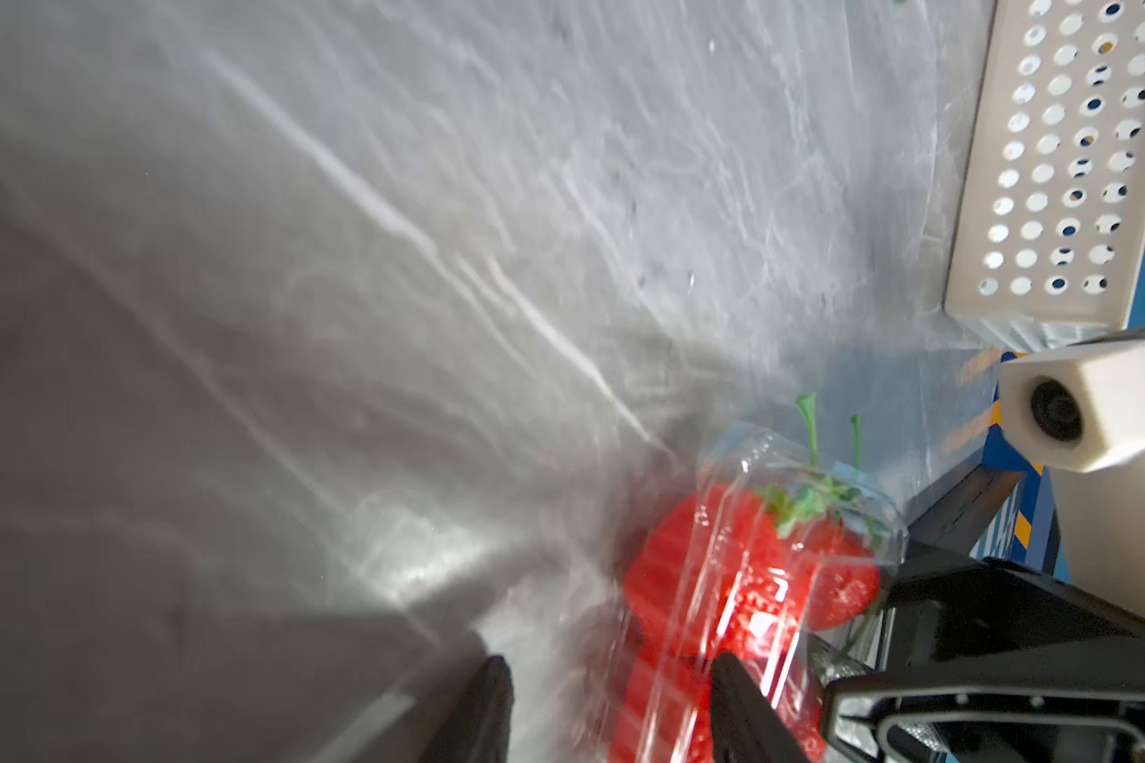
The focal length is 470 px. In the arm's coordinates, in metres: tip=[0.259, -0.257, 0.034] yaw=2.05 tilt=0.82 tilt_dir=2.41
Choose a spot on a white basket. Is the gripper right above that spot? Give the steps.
White basket: at (1083, 59)
Spot straight below the gripper: (556, 635)
Offset right in the image ≈ 0.318 m
Offset up in the image ≈ 0.189 m
Image right, in the arm's axes = (cos(yaw), sin(yaw)) = (cos(2.05), sin(2.05)) = (-0.461, 0.887)
Image up, in the arm's axes = (-sin(yaw), cos(yaw)) = (-0.887, -0.461)
Move = offset right × image right + offset up × image up = 0.318 × (-0.461, 0.887) + 0.189 × (-0.887, -0.461) = (-0.314, 0.195) m
Goal = tip + move = (0.259, -0.257) + (-0.314, 0.195) = (-0.055, -0.062) m
Distance to move = √((-0.314)² + 0.195²) = 0.370 m
Lined up (within 0.02 m)? 0.370 ≥ 0.02, so no
